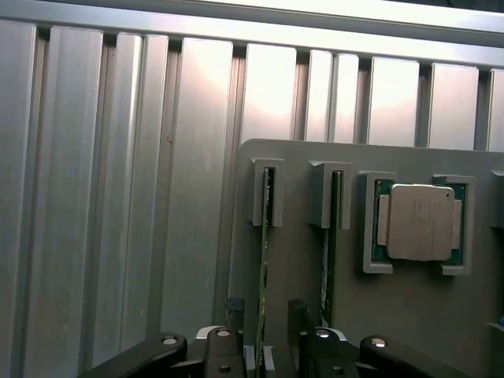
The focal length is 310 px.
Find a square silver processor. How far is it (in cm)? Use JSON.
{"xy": [417, 222], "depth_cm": 17.4}
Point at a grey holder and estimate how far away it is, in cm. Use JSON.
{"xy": [409, 315], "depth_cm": 18.8}
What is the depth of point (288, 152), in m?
0.186
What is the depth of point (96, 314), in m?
0.184
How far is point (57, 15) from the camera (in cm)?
18.4
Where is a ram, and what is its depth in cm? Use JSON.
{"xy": [264, 236], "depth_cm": 16.2}
